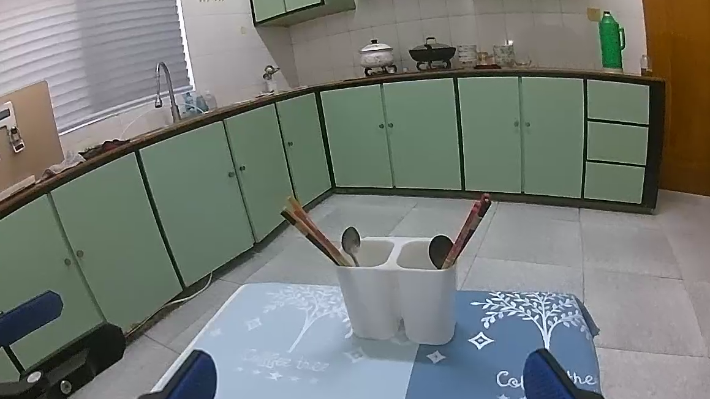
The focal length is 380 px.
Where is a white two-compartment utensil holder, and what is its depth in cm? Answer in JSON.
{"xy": [394, 284], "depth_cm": 44.4}
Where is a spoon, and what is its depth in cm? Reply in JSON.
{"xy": [350, 238], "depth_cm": 49.2}
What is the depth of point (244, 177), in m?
1.843
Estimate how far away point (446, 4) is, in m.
2.139
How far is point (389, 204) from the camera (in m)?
2.317
